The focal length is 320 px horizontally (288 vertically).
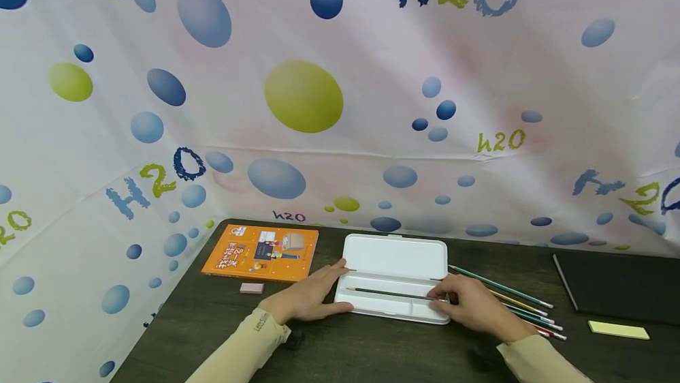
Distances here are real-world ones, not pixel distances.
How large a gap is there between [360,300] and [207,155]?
0.43 m

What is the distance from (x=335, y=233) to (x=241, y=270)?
9.37 inches

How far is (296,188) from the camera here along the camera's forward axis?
66.6 cm

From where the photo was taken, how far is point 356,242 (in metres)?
0.66

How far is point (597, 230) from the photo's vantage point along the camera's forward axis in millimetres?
634

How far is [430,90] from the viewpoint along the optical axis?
461 millimetres

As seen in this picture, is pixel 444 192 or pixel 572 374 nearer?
pixel 572 374

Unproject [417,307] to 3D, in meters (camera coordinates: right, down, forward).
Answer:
(0.137, 0.226, 0.564)

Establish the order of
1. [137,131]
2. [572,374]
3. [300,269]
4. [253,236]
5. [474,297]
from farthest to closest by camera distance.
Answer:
1. [253,236]
2. [300,269]
3. [137,131]
4. [474,297]
5. [572,374]

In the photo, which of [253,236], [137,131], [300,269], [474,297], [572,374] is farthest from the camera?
[253,236]

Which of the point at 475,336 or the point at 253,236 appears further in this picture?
the point at 253,236

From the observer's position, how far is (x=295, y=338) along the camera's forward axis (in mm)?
512

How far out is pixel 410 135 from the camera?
19.97 inches

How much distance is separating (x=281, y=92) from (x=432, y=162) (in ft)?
0.90

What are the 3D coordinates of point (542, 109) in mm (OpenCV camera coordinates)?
(281, -126, 477)

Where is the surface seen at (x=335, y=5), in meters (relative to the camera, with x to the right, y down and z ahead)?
(-0.007, -0.236, 0.384)

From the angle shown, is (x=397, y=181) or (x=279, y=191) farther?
(x=279, y=191)

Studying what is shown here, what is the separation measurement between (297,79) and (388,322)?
1.543 ft

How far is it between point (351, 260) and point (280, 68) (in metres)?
0.41

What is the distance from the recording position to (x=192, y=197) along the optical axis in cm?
68.8

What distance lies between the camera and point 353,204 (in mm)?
679

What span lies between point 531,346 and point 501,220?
281mm

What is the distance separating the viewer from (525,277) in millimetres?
635
